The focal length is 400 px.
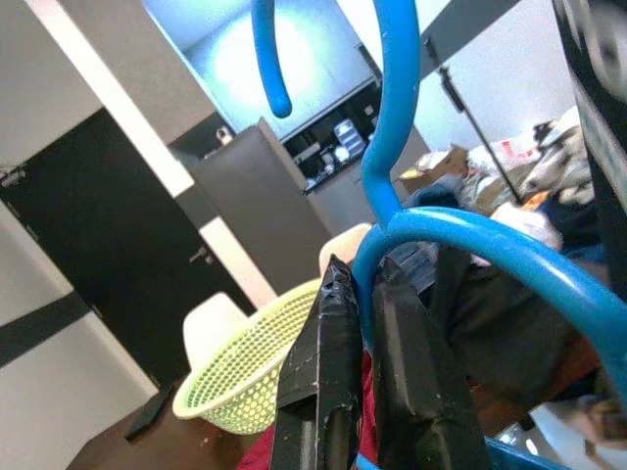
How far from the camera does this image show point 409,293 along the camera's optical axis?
0.085 m

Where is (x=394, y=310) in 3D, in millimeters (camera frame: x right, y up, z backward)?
(15, -15, -78)

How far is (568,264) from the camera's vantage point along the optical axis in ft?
0.206

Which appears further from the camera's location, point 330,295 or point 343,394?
point 330,295

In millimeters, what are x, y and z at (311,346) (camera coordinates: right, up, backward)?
(-1, -20, -73)

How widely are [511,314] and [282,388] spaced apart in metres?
0.310

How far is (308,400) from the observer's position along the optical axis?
6.4cm

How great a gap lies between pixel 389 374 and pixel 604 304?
0.035 m

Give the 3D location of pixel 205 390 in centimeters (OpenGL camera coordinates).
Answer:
(-16.8, -23.6, -60.0)

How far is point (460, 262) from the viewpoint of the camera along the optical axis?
1.164 ft

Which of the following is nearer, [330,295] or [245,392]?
[330,295]

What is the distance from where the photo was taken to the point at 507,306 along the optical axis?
0.329 metres

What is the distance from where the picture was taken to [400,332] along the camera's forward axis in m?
0.073

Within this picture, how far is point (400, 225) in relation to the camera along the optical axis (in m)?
0.079

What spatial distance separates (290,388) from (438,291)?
0.317 meters

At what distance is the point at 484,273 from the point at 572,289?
30.4 centimetres

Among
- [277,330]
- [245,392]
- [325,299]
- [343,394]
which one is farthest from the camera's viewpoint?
[277,330]

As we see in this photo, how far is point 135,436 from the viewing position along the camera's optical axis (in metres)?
0.801

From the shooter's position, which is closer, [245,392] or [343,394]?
[343,394]

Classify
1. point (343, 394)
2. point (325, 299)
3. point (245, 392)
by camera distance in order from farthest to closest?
point (245, 392) → point (325, 299) → point (343, 394)

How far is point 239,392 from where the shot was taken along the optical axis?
0.449 metres

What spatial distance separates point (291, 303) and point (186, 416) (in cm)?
21.3

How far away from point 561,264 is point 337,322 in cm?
3.9
